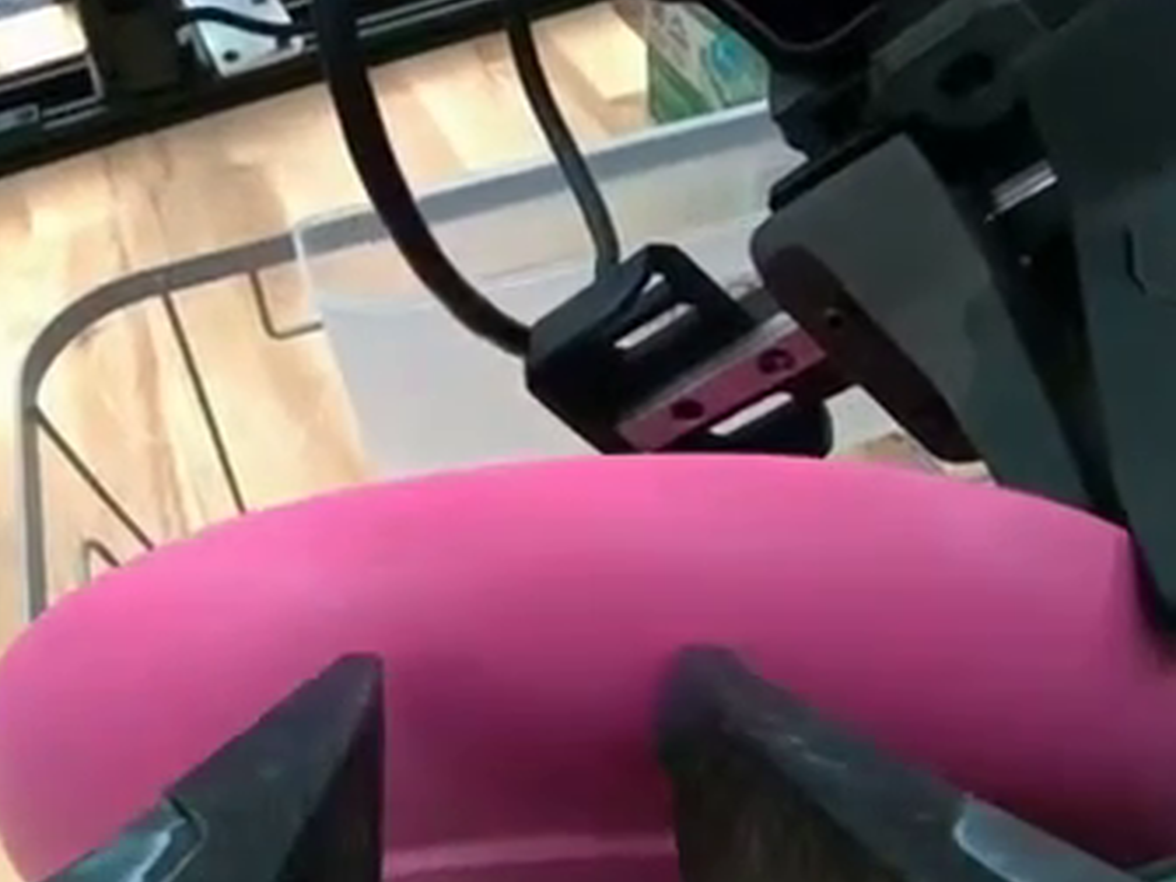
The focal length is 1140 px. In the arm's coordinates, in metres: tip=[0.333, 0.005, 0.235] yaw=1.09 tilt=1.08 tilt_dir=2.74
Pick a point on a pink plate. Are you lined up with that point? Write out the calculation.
Pink plate: at (603, 719)
Going straight down, the gripper lands at: (531, 711)
Offset right in the picture ~ 0.007 m
Offset up in the picture ~ 0.000 m
Picture right, in the arm's axes = (cos(yaw), sin(yaw)) = (cos(1.09), sin(1.09)) = (0.462, 0.887)
Picture up, in the arm's axes = (-sin(yaw), cos(yaw)) = (-0.887, 0.462)
Move = offset right * picture right + offset up * picture up = 0.007 * (0.462, 0.887) + 0.000 * (-0.887, 0.462) = (0.003, 0.006) m
New position = tip + move = (0.333, 0.005) + (0.003, 0.006) = (0.336, 0.011) m
Distance to move = sqrt(0.003**2 + 0.006**2) = 0.007 m
Lined up (within 0.02 m)? 0.007 < 0.02, so yes
